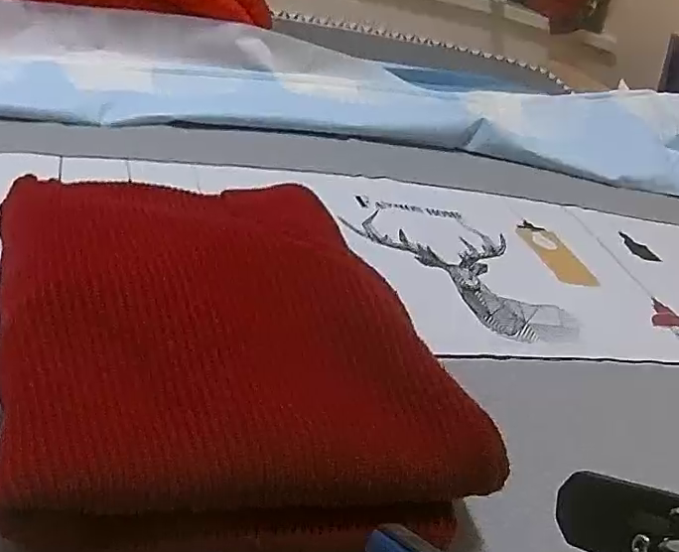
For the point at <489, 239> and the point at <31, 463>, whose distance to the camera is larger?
point at <489, 239>
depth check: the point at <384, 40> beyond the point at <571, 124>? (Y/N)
Y
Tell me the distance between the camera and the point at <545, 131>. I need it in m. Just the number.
1.074
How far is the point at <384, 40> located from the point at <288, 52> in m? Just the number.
0.500
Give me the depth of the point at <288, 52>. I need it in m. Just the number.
1.026
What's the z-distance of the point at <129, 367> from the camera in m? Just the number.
0.338
